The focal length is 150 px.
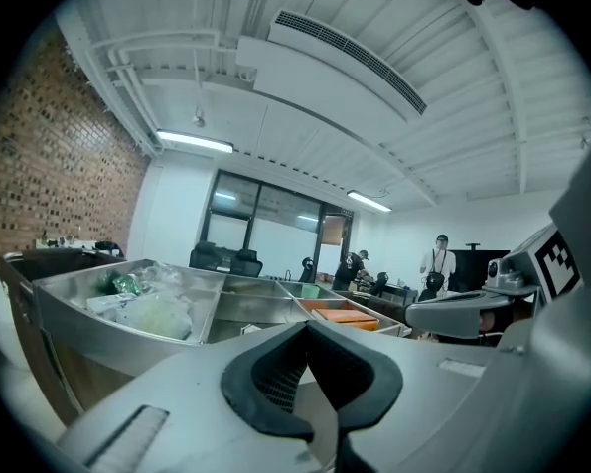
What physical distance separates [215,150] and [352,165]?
2.48 metres

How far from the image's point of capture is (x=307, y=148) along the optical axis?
2.17 meters

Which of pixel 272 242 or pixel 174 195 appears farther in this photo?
pixel 272 242

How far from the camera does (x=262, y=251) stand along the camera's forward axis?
120.18 inches

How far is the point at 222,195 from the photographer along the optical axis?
9.287ft

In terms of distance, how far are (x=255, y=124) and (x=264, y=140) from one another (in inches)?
13.71

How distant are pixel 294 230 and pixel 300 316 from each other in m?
2.99

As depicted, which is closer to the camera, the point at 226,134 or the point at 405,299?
the point at 226,134

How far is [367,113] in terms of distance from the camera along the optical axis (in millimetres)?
1052

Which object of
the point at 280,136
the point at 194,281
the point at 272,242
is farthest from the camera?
the point at 272,242

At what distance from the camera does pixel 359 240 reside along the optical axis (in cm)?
359.7

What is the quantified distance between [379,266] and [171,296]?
3.94 meters

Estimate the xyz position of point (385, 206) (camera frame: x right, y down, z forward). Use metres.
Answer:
(1.803, -0.615, 2.692)

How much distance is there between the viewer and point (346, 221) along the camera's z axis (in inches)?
150.54

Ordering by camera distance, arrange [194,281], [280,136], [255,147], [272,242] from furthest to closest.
[272,242] → [255,147] → [280,136] → [194,281]

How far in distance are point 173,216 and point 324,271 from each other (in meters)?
3.41

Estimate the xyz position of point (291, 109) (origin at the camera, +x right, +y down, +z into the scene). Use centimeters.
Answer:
(-4.8, -134.0, 131.2)

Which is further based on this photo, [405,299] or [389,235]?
[389,235]

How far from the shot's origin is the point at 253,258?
2118mm

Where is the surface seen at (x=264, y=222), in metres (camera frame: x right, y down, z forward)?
(-0.644, -0.303, 3.088)

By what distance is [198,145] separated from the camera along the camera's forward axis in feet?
7.37

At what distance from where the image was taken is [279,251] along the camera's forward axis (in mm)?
3169

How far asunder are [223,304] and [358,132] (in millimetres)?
1784
